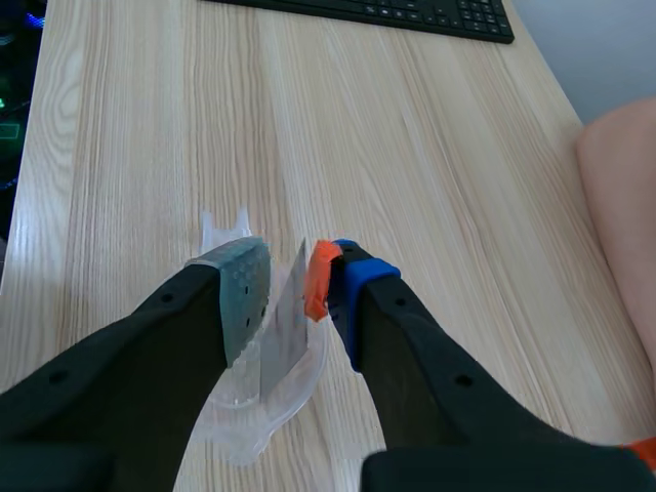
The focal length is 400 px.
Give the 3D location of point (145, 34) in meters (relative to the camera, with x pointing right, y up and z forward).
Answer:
(-0.188, 0.209, 0.395)

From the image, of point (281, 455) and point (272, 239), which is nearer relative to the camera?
point (281, 455)

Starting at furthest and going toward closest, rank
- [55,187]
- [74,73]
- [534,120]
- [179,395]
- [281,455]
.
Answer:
[534,120] > [74,73] > [55,187] > [281,455] > [179,395]

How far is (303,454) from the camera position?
0.853ft

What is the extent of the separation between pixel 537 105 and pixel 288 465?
489mm

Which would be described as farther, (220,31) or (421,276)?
(220,31)

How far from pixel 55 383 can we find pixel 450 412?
0.060 metres

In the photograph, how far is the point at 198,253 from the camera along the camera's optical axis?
30.6 cm

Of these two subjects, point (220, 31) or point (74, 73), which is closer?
point (74, 73)

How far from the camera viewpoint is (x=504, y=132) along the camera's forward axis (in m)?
0.458

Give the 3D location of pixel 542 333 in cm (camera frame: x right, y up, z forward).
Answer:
(18.1, -7.8, 34.6)

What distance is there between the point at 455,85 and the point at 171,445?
0.489 metres

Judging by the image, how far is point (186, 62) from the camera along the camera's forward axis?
391mm

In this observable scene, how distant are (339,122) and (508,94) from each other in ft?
0.780

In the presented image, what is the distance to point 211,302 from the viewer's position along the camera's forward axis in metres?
0.097

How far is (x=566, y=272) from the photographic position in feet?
1.259

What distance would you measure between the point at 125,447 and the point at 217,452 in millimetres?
206

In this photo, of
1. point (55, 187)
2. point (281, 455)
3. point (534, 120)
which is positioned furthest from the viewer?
point (534, 120)

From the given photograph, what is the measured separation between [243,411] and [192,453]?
0.038 m

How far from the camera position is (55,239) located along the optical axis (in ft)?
0.934

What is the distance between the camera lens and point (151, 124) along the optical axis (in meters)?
0.349

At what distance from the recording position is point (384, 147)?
40.3 centimetres

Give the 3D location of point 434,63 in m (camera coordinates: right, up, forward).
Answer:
(0.122, 0.221, 0.486)
